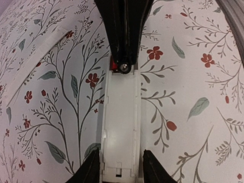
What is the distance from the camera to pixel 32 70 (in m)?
0.16

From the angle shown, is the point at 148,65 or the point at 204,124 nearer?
the point at 204,124

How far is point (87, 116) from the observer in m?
0.12

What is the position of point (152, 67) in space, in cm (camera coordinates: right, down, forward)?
(3.2, -2.3, 13.0)

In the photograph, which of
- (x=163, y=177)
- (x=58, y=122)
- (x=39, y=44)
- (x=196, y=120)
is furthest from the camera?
(x=39, y=44)

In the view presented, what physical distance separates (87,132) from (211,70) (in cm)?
14.6

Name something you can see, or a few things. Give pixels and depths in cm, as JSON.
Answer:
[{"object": "thin white cover strip", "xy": [34, 57], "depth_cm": 16.3}, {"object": "remote control", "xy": [120, 122], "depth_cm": 9.3}]

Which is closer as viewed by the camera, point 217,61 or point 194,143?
point 194,143

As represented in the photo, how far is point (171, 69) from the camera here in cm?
12.6

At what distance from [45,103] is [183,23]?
202 millimetres

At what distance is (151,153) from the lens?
0.08 meters

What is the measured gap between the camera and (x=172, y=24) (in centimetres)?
14.6

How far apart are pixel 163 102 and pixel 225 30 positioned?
15.1 centimetres

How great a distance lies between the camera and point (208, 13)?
147mm

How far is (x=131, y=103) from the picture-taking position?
9.7cm

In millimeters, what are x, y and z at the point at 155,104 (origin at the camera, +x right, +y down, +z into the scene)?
(32, 13, 117)

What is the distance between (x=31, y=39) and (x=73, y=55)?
11.5cm

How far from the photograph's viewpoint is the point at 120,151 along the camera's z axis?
0.09m
